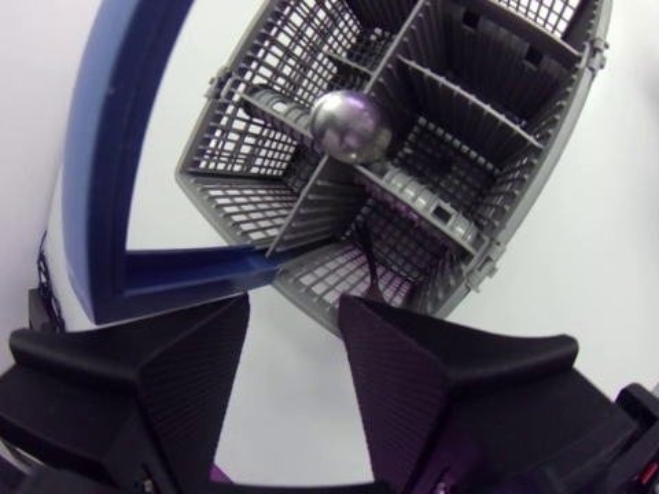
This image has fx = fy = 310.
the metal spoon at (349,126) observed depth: 10.8 cm.
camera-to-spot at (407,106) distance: 16.1 cm.
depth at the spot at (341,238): 22.4 cm.
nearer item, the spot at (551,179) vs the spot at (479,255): The spot at (479,255).
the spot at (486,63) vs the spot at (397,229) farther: The spot at (397,229).
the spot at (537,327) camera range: 19.9 cm.
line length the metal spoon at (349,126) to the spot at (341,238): 12.2 cm.
